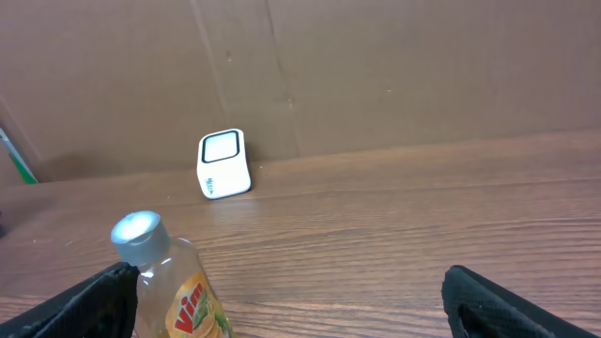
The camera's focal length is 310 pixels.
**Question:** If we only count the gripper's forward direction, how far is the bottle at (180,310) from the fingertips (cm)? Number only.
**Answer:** 7.6

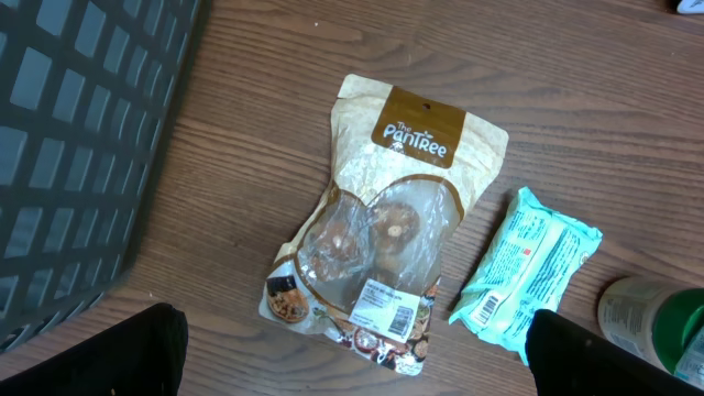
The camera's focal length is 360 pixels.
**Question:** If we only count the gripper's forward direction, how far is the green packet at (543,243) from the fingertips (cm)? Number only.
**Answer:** 17.1

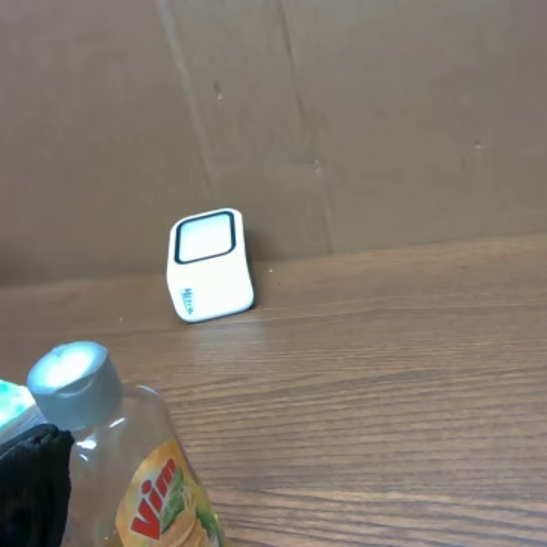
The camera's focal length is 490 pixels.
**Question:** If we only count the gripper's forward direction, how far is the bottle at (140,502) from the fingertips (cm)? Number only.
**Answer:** 7.6

